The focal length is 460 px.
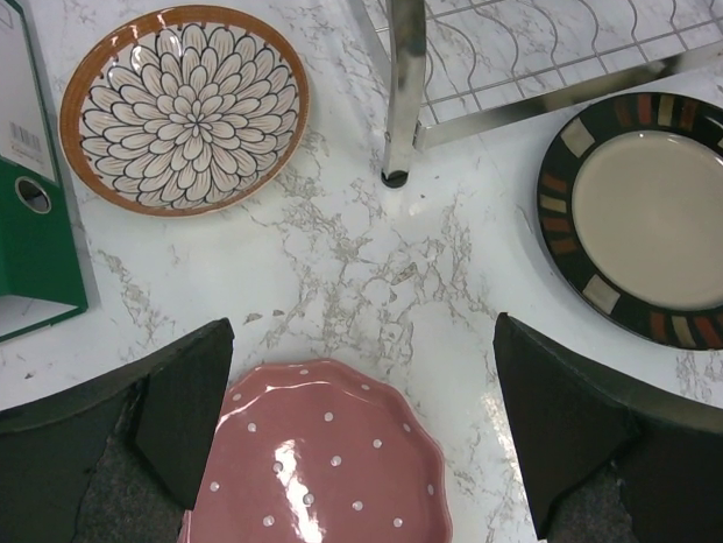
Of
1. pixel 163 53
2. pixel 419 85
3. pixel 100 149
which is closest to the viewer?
pixel 419 85

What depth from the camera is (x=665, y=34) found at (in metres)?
0.439

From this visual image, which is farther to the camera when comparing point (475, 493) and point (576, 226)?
point (576, 226)

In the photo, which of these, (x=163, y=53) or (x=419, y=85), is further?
(x=163, y=53)

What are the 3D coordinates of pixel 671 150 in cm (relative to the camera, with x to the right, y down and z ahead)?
(27.1, -10.5, 39.2)

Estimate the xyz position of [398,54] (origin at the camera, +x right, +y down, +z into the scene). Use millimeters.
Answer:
(21, -124, 259)

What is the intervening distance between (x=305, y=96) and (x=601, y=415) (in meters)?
0.354

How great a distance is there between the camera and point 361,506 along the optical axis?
31.3 cm

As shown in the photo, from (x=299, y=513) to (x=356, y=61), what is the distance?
387 millimetres

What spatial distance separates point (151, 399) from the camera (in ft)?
0.312

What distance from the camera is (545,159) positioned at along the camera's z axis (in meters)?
0.373

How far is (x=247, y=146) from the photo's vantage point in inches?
15.55

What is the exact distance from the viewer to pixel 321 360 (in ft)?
1.076

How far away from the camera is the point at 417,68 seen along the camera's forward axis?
0.268m

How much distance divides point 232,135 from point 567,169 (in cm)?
28.7

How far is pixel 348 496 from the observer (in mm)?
315

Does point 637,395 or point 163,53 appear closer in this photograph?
point 637,395

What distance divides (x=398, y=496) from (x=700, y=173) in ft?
1.201

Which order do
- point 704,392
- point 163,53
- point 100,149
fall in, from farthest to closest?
point 163,53 > point 100,149 > point 704,392

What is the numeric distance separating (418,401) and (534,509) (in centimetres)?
23.2

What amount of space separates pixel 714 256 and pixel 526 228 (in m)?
0.151

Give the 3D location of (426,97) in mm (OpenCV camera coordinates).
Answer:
(60, -160, 419)

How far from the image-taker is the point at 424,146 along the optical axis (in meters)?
0.343
